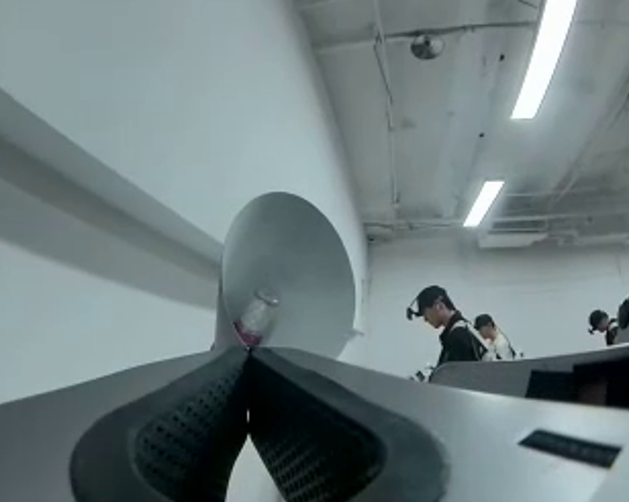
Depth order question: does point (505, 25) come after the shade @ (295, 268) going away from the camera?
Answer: Yes.
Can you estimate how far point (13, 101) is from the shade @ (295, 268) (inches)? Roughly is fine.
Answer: They're about 16in apart.
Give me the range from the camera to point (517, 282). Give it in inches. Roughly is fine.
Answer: Its depth is about 186in.
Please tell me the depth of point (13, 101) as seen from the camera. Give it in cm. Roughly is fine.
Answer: 23cm or so.
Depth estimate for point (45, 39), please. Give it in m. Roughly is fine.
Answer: Its depth is about 0.24m.
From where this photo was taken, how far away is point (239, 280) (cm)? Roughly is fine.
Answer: Depth: 27cm.
